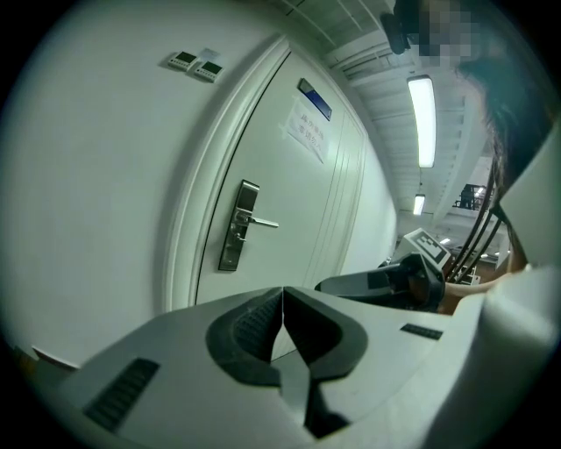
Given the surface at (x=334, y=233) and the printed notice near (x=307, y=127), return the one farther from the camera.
the surface at (x=334, y=233)
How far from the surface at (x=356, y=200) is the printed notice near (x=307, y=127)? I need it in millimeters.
710 mm
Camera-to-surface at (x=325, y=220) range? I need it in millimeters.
798 mm
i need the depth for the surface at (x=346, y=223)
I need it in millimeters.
975 mm
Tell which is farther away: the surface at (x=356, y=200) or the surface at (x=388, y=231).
the surface at (x=388, y=231)
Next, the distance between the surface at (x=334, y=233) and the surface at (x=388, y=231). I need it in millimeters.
2320 mm
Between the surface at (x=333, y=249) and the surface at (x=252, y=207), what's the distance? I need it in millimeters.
690 mm
